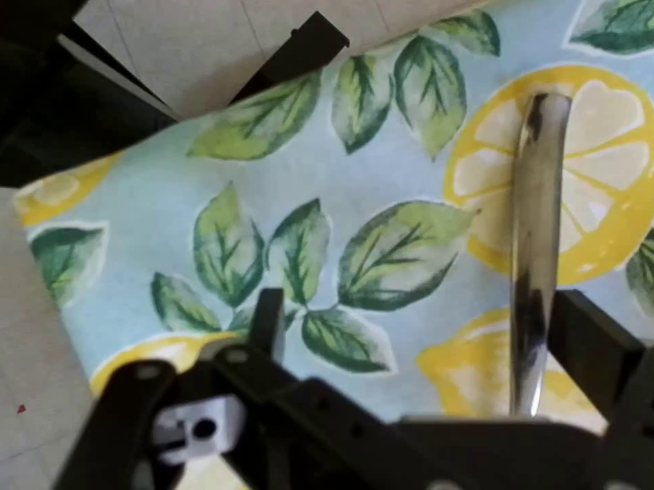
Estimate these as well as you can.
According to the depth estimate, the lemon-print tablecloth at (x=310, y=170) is 17.6 cm from the camera.
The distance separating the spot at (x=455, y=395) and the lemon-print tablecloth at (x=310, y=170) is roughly 9.7 cm.
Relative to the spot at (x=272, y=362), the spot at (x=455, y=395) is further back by 6.8 cm.
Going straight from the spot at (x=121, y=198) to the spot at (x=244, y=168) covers 4.5 cm.
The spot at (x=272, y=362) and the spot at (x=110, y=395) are 3.4 cm apart.
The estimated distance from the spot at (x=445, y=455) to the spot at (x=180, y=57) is 96.4 cm.
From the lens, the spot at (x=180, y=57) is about 91.8 cm away.
